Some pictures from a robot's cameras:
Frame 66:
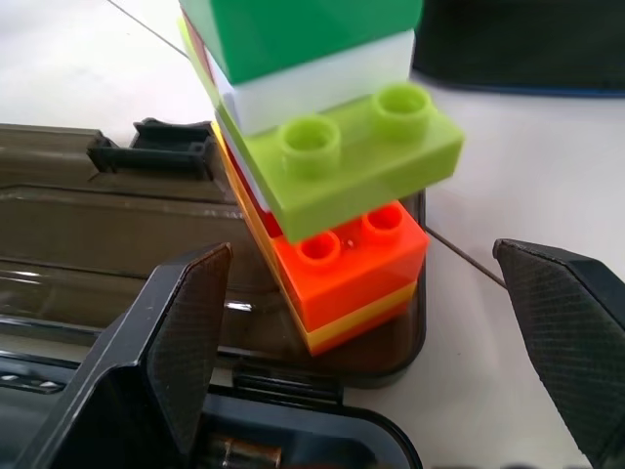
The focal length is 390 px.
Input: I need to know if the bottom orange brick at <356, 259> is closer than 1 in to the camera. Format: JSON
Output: {"estimate": false}
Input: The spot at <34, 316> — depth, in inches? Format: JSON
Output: {"estimate_in": 4.6}
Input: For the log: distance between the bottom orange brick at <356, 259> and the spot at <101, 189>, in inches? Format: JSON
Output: {"estimate_in": 4.5}
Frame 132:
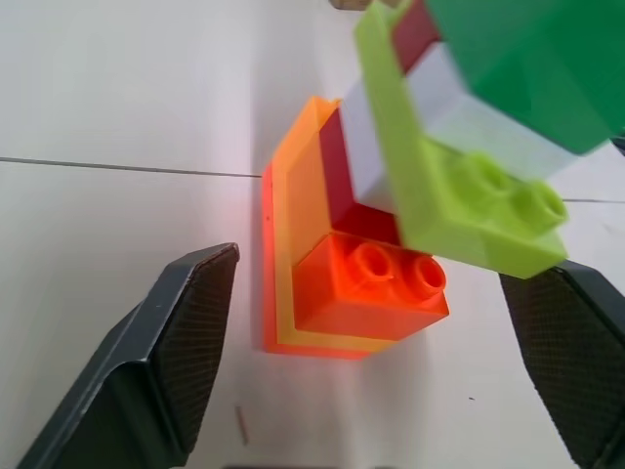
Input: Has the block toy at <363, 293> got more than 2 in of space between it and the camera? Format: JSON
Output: {"estimate": true}
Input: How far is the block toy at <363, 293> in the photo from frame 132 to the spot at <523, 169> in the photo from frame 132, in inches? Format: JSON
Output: {"estimate_in": 1.6}
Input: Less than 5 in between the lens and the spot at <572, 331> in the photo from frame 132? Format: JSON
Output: {"estimate": true}
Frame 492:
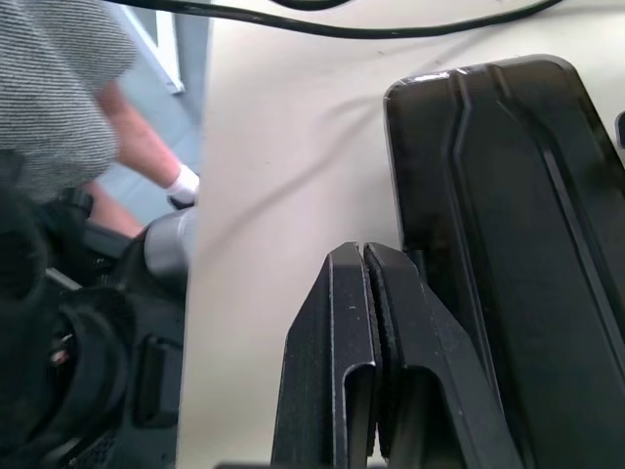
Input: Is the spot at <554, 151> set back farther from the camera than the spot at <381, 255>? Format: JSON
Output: {"estimate": true}
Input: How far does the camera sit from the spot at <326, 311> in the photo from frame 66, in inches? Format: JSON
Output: {"estimate_in": 3.6}
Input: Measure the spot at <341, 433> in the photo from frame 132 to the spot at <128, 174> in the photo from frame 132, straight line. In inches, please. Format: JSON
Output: {"estimate_in": 4.4}
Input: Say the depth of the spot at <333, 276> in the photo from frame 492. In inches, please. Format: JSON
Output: {"estimate_in": 2.9}
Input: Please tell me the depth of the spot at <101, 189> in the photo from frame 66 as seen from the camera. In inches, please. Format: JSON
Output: {"estimate_in": 5.9}
